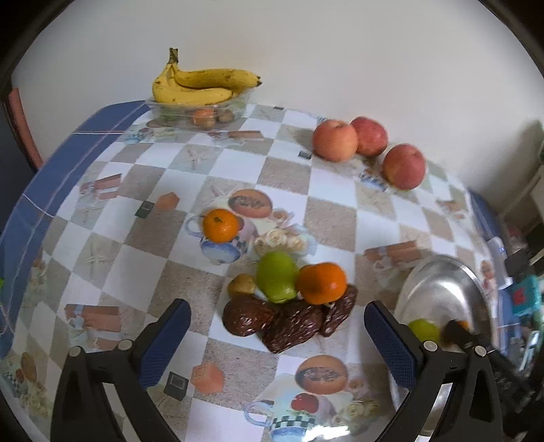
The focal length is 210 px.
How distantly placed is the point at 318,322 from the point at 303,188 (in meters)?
0.171

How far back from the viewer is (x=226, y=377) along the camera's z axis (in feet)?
0.504

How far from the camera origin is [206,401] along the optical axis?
138 mm

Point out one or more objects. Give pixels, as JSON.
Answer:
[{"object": "bench", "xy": [528, 191]}]

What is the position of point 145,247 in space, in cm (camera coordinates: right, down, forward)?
(-14.8, 0.9, 20.5)

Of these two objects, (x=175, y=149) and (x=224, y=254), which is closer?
(x=224, y=254)

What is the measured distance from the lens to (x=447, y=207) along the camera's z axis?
1.062 ft

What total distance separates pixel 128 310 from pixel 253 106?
1.442 feet

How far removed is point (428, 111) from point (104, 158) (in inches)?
26.24

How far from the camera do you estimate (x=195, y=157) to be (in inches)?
10.95

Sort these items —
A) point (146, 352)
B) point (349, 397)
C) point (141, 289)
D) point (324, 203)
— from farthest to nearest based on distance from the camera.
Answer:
1. point (324, 203)
2. point (141, 289)
3. point (349, 397)
4. point (146, 352)

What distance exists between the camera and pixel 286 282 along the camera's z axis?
0.569 feet

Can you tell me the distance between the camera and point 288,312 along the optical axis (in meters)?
0.168

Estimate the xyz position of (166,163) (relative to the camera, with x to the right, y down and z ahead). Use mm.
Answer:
(-163, -114, 267)

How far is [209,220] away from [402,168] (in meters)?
0.296

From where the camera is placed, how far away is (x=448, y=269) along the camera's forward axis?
0.216 metres

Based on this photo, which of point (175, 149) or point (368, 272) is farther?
point (175, 149)

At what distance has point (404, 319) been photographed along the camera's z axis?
0.200 meters
